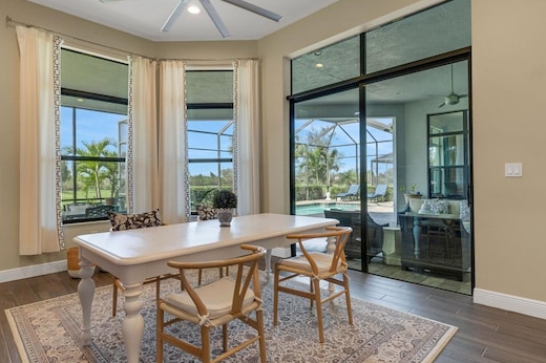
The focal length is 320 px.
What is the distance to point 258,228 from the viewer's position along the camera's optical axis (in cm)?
250

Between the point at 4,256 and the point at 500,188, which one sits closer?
the point at 500,188

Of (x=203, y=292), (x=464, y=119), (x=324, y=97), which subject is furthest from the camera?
(x=324, y=97)

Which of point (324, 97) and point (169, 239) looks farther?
point (324, 97)

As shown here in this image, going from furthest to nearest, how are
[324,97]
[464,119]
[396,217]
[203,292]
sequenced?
[324,97], [396,217], [464,119], [203,292]

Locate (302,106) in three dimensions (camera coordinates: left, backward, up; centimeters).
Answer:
(-44, -468, 112)

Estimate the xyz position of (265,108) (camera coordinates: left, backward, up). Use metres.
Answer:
(0.13, -4.95, 1.15)

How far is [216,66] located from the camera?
492 centimetres

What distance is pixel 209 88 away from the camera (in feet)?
16.6

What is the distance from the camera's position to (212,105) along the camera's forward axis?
5.05m

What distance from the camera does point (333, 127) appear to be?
431 centimetres

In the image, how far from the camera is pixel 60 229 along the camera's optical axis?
3.86m

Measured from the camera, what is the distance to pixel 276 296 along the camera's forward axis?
8.04ft

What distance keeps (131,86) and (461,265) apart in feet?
15.4

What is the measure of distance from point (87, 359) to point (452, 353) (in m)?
2.35

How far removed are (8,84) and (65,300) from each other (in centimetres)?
256

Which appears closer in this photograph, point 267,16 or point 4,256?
point 267,16

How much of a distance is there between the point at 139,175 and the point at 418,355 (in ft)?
12.9

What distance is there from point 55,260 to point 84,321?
228 cm

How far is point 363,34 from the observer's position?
3.84 m

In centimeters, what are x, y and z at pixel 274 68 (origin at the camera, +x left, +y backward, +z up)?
(-2, -477, 172)

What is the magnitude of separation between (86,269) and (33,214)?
2172 mm

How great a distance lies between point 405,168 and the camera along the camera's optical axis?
3571mm
